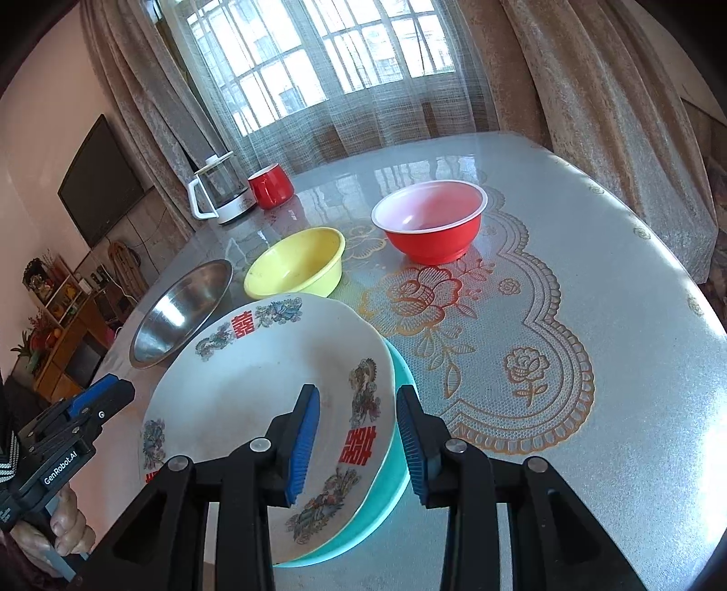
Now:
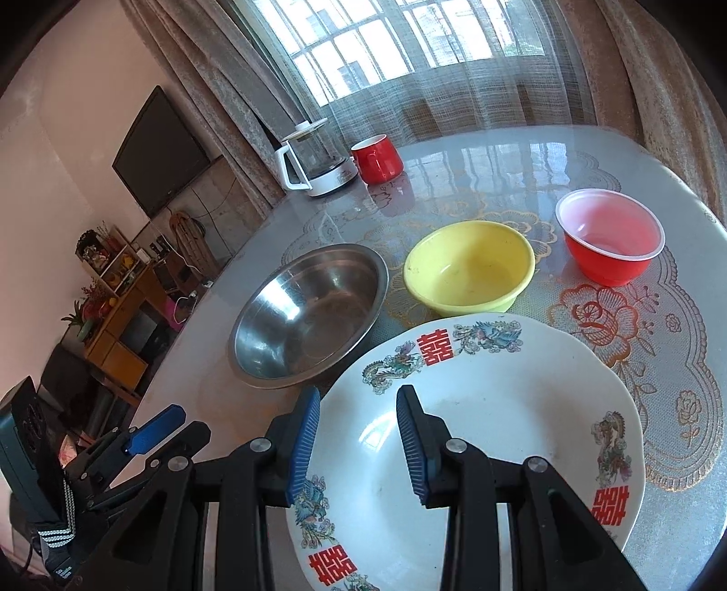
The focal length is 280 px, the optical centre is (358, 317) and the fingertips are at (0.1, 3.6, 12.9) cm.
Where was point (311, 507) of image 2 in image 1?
[153, 440]
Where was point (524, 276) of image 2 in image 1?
[327, 262]
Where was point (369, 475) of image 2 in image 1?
[193, 417]
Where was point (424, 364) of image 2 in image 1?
[235, 337]
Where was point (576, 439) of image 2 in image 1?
[341, 387]
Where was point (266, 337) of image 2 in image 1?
[160, 339]
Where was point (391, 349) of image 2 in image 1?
[215, 329]
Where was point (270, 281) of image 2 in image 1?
[162, 297]
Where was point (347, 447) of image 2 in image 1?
[181, 399]
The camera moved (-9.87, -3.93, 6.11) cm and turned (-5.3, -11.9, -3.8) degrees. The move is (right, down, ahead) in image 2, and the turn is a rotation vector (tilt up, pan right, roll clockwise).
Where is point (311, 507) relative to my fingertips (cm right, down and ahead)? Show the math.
Match in image 1: (153, 440)
Lens distortion: significant, but it mostly cancels in the depth
Without the rotation = (153, 440) rotated by (5.3, 11.9, 3.8) degrees = (231, 388)
Parallax in y = 388 - 507 = -119 px
Pixels from centre = 388 - 317 = 71 px
Depth = (focal length * move down - pixels from centre * move ahead) / parallax = (280 * (-3.93) - 71 * 6.11) / (-119) = (-1100.4 - 433.81) / (-119) = -1534.21 / (-119) = 12.9 cm
Right of the camera ≈ -2.6 cm
Down from the camera ≈ 10.6 cm
Offset = (right, down, depth) - fingertips = (-2.6, 10.6, 12.9) - (0.1, 3.6, 12.9) = (-2.7, 7.0, 0.0) cm
Between the fingers? no
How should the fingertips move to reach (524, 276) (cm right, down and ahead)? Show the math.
Match in image 1: (327, 262)
Lens distortion: too large to triangulate
Estimated depth ≈ 18.8 cm
Right of the camera ≈ 12.9 cm
Down from the camera ≈ -3.2 cm
Offset = (right, down, depth) - fingertips = (12.9, -3.2, 18.8) - (0.1, 3.6, 12.9) = (12.8, -6.8, 5.9) cm
Between the fingers? no
